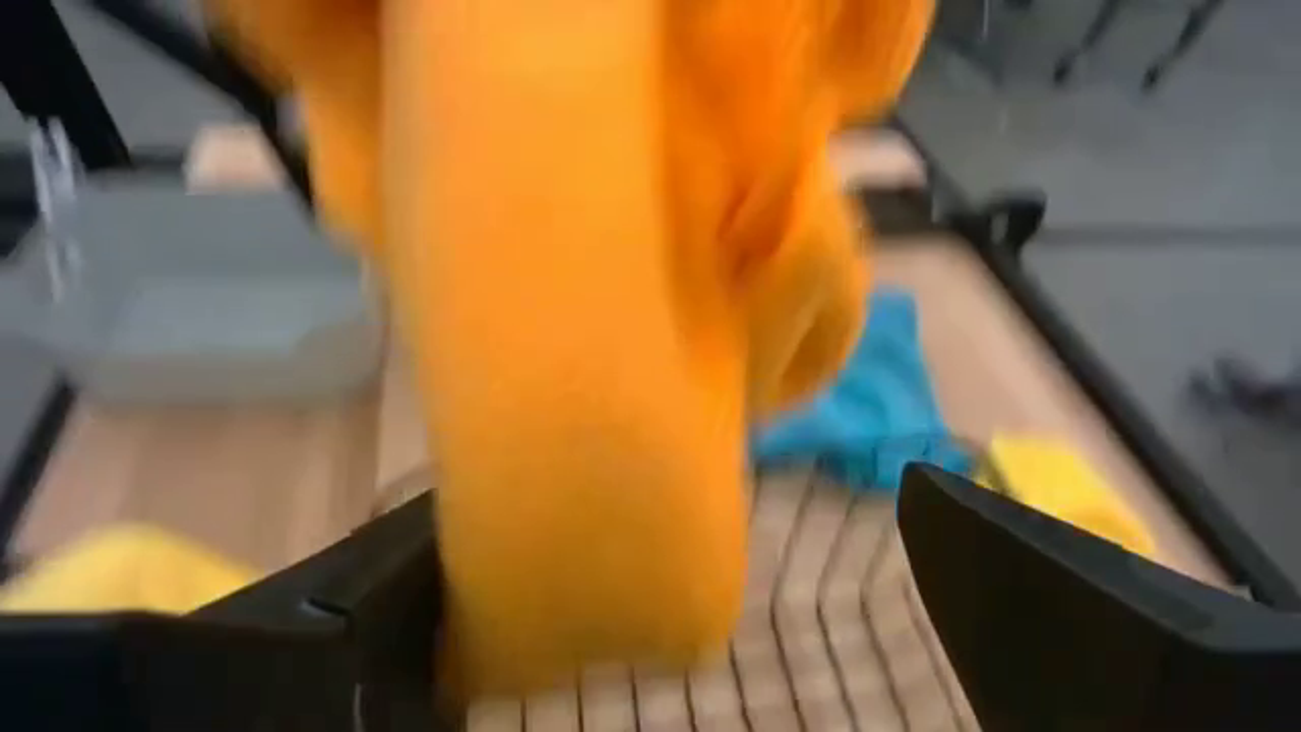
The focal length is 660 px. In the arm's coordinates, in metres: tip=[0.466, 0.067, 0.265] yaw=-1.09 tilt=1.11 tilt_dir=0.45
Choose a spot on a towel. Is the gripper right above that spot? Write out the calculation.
Towel: pixel (590, 367)
Where the gripper would land: below the image
Error right in the image ~ -0.020 m
Error up in the image ~ -0.014 m (as if seen from straight overhead; perspective puts the point's pixel above the landing spot)
Image right, in the arm's axes = (cos(yaw), sin(yaw)) = (cos(-1.09), sin(-1.09)) = (0.462, -0.887)
Image up, in the arm's axes = (-sin(yaw), cos(yaw)) = (0.887, 0.462)
Move = error right * image right + error up * image up = -0.020 * (0.462, -0.887) + (-0.014) * (0.887, 0.462) = (-0.022, 0.011) m
Goal = tip + move = (0.466, 0.067) + (-0.022, 0.011) = (0.444, 0.078) m
Length of the move = sqrt((-0.022)**2 + 0.011**2) = 0.025 m
Lined up (within 0.02 m)? 0.025 >= 0.02, so no
